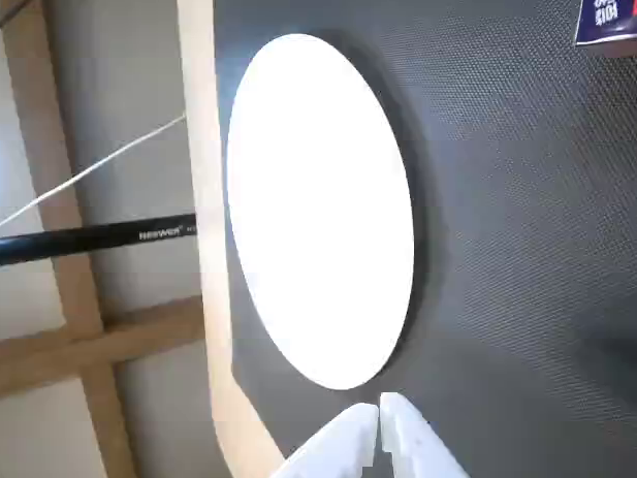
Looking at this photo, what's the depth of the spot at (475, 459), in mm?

about 144 millimeters

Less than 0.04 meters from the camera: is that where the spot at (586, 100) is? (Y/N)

N

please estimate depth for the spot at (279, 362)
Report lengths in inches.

about 9.8 inches

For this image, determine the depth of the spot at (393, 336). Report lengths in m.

about 0.159 meters

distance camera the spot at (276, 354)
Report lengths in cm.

about 24.9 centimeters

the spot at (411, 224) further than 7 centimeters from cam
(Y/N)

Y

